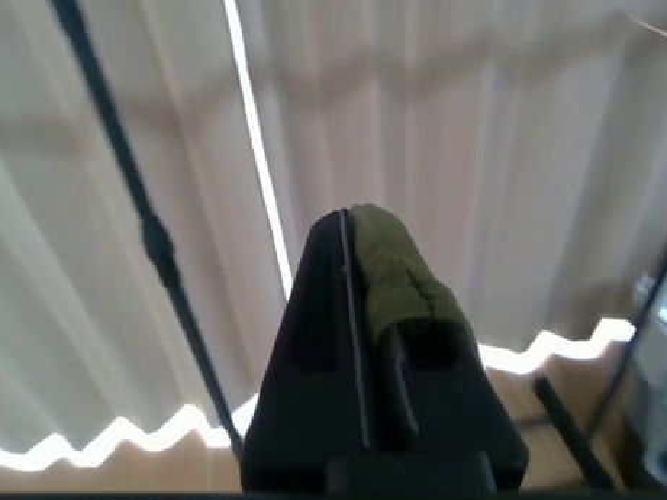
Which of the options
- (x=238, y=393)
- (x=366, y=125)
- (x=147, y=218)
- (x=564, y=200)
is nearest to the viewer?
(x=147, y=218)

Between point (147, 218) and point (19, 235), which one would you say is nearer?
point (147, 218)

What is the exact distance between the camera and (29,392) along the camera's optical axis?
101.4 cm

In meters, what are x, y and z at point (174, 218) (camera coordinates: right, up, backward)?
(-0.282, 0.056, -0.838)

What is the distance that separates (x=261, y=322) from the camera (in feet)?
3.386

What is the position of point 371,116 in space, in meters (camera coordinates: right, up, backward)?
(0.060, 0.211, -0.756)

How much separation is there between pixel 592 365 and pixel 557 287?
0.284 metres

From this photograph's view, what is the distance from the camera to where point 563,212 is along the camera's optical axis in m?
0.969

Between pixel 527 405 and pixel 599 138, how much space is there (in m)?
0.665

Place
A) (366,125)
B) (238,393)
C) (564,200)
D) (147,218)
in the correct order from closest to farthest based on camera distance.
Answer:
(147,218), (366,125), (564,200), (238,393)

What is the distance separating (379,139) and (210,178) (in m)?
0.293

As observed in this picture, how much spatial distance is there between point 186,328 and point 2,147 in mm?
400

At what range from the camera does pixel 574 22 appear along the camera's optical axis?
74.7cm

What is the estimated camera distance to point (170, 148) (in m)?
0.772

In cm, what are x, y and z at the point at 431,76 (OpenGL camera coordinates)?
(15.4, 27.4, -75.4)

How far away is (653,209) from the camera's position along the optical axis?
102.2 cm

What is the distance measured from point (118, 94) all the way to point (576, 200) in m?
0.846

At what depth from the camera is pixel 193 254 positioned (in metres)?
0.904

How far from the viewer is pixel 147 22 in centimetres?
65.4

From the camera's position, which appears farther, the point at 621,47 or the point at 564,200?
the point at 564,200

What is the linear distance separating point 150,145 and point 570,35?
2.253 ft

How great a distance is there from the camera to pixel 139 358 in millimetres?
1035

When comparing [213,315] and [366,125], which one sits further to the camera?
[213,315]
